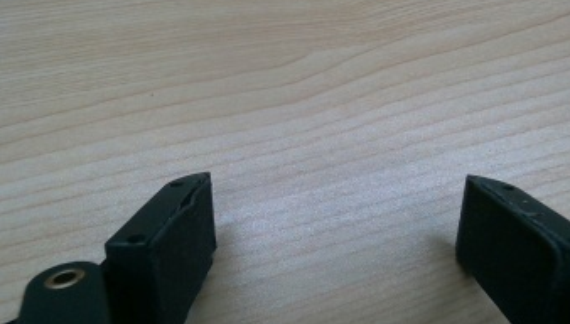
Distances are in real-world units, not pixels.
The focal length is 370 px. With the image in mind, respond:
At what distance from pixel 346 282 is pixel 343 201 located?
0.025m

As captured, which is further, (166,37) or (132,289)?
(166,37)

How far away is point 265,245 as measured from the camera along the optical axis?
106 mm

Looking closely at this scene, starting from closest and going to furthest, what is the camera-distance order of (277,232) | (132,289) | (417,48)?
(132,289) → (277,232) → (417,48)

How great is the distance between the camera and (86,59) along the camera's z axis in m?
0.147

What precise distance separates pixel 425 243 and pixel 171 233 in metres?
0.073

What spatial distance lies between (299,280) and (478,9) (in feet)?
0.465

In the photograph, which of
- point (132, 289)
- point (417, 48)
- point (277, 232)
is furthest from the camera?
point (417, 48)

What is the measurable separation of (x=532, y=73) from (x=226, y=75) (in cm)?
11.9

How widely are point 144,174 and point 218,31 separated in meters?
0.070

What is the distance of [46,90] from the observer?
0.139 metres

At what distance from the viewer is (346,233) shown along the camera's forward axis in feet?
0.351

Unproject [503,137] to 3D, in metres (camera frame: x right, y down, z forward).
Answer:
(0.076, -0.008, 0.124)

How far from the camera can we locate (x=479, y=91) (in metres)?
0.135

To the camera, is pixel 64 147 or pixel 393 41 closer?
pixel 64 147

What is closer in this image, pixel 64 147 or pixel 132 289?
pixel 132 289

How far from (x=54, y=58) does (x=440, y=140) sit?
0.149 m

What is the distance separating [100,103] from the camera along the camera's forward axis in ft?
0.442

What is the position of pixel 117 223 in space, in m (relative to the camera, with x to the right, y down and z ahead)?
(-0.050, 0.019, 0.111)

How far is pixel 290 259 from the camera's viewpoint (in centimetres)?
10.4

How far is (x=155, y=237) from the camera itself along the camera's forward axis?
0.065 metres

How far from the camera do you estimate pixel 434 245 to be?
4.11 inches

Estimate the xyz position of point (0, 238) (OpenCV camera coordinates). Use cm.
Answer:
(-8.3, 2.3, 10.9)
